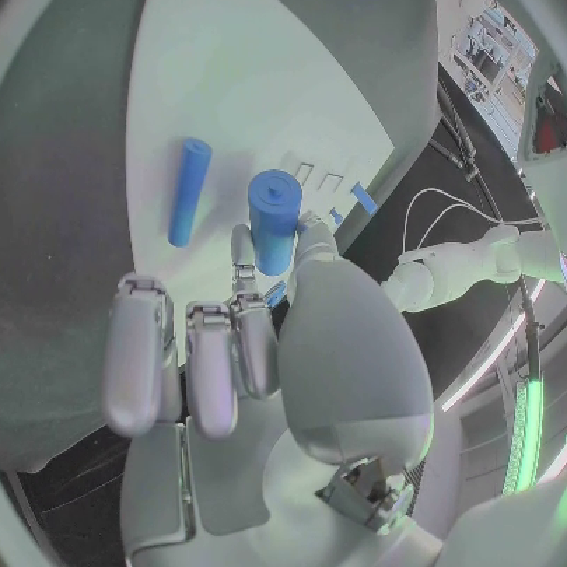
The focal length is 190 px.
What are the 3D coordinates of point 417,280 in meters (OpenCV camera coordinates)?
(0.277, -0.004, 0.331)

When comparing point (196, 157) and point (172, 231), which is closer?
point (196, 157)

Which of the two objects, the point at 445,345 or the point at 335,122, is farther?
the point at 445,345

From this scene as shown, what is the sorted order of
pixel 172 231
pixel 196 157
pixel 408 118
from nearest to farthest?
pixel 196 157
pixel 172 231
pixel 408 118

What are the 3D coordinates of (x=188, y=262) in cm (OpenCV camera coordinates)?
(-7.7, -1.3, 14.1)

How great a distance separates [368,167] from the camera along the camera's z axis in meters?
0.261

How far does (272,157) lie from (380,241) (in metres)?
0.704

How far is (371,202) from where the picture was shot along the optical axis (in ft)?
0.823

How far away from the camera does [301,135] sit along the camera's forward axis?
4.96 inches

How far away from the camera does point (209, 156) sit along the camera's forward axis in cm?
7.8

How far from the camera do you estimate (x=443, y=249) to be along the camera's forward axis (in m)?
0.336

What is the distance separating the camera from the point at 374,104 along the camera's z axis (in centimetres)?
15.3

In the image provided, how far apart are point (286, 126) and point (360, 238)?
716 millimetres

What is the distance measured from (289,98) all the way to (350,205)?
0.271 metres

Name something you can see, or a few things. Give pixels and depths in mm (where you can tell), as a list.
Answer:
- short blue cylinder [275, 219]
- blue rod [186, 191]: 82 mm

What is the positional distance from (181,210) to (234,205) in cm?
5.2

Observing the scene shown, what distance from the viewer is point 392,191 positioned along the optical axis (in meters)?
0.624

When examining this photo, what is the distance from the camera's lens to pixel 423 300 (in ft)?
1.095
